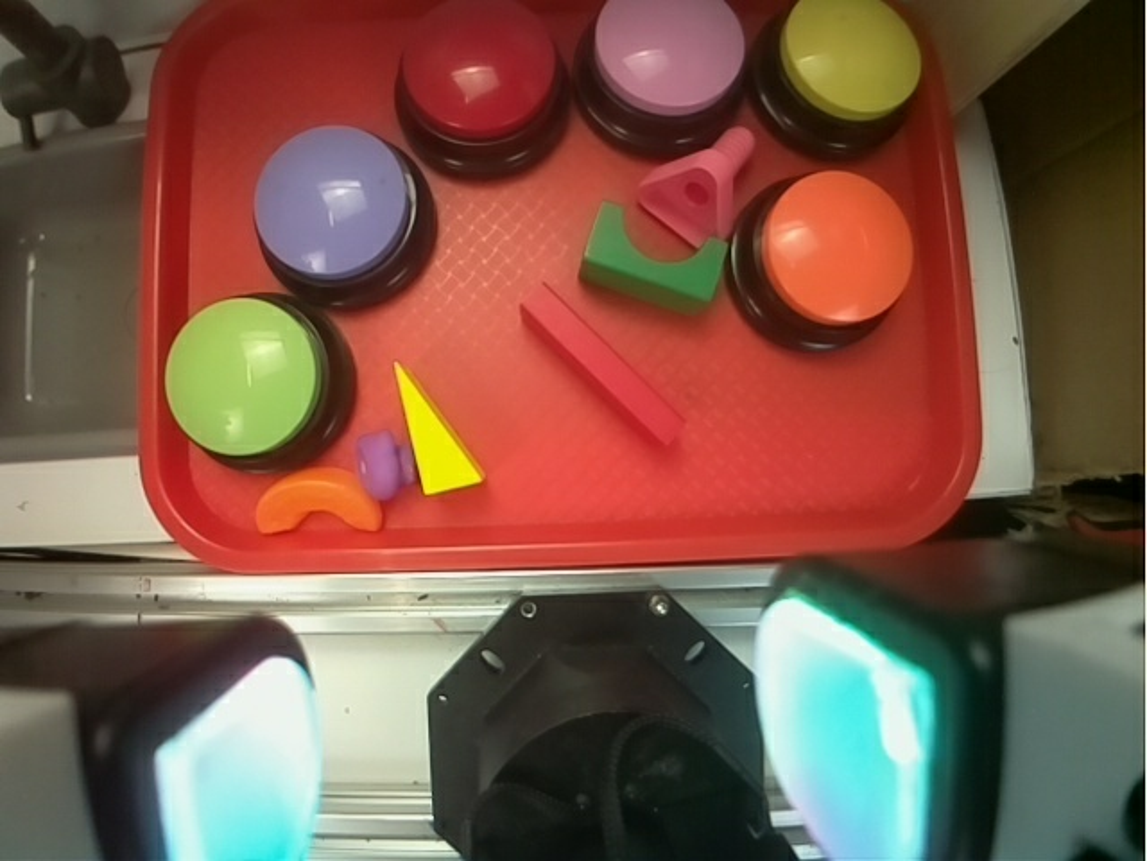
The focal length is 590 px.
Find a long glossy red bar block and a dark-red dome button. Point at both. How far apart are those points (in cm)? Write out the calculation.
Long glossy red bar block: at (599, 365), depth ≈ 26.0 cm
Dark-red dome button: at (477, 70), depth ≈ 25.8 cm
Gap across the image ≈ 14.3 cm
Depth gap = 26.0 - 25.8 = 0.2 cm
Total distance = √(gap across the image² + depth gap²) = √(14.3² + 0.2²) = 14.3 cm
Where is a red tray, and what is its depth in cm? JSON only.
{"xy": [862, 474], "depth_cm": 28.6}
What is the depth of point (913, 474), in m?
0.286
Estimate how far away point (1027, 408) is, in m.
0.294
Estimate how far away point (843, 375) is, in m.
0.287
